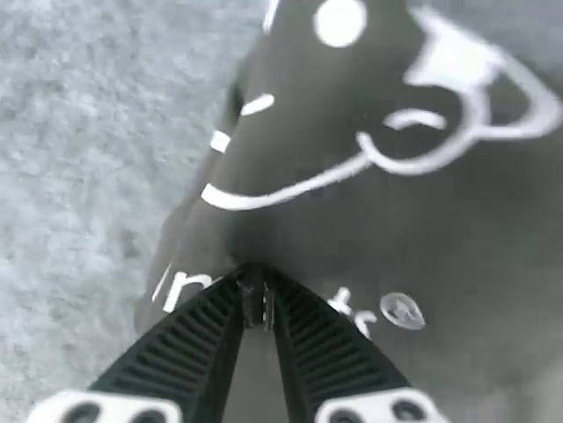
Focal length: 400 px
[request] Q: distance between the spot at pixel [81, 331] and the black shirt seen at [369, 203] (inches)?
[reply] Roughly 4.7 inches.
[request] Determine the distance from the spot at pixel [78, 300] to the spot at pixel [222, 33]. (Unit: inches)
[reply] Roughly 4.2 inches.
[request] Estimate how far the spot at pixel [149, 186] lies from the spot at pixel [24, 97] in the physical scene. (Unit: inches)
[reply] Roughly 1.7 inches.
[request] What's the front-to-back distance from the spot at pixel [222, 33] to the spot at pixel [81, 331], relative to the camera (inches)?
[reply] Roughly 1.6 inches.
